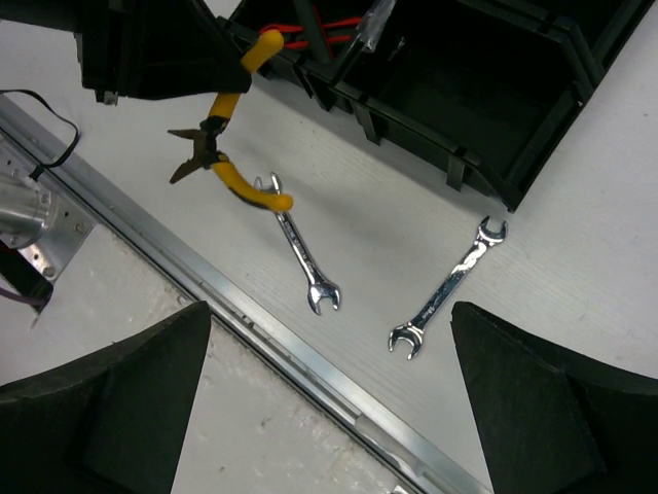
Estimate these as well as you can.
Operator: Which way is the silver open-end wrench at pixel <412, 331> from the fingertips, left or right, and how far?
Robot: Right: 0.071 meters.
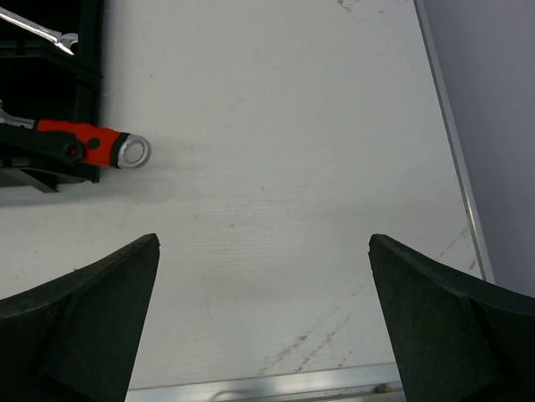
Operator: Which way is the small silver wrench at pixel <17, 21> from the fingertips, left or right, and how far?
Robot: Left: 0.272 meters.
